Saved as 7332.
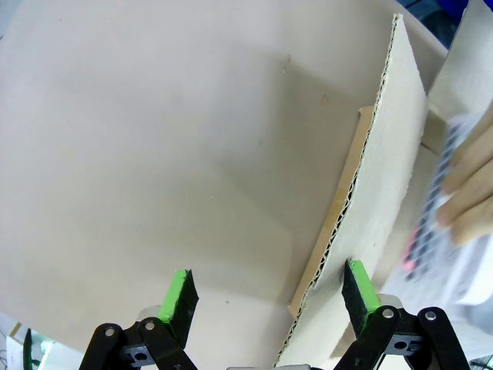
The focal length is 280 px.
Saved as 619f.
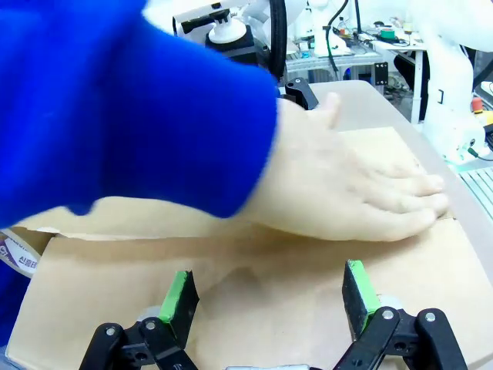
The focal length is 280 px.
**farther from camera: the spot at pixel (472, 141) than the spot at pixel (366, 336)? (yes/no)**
Yes

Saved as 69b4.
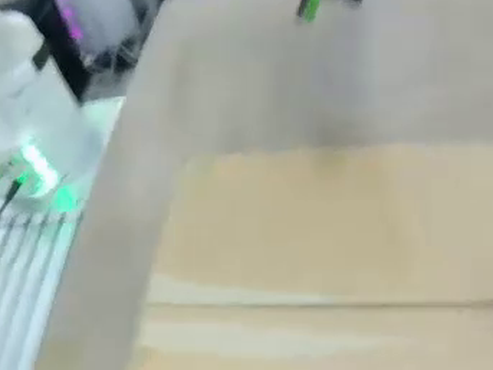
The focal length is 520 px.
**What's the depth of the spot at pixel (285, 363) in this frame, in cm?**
Approximately 25.1 cm

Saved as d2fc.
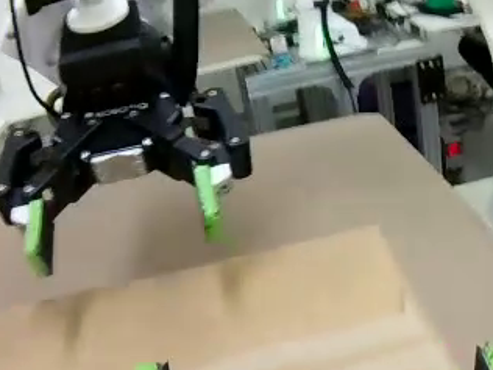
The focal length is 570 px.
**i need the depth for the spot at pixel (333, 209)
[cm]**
Approximately 57.7 cm

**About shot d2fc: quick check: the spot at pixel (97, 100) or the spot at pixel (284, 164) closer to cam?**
The spot at pixel (97, 100)

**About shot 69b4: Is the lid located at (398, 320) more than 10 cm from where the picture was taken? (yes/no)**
Yes

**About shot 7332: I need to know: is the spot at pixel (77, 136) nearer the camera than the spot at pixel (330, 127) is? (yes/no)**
Yes

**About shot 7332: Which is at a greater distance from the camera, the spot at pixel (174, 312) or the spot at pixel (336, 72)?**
The spot at pixel (336, 72)

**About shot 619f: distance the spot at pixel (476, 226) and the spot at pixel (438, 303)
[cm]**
Approximately 23.3 cm

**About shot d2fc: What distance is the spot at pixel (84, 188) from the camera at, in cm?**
Approximately 33.7 cm

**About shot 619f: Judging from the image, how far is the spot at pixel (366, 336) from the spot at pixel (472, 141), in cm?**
Approximately 69.5 cm

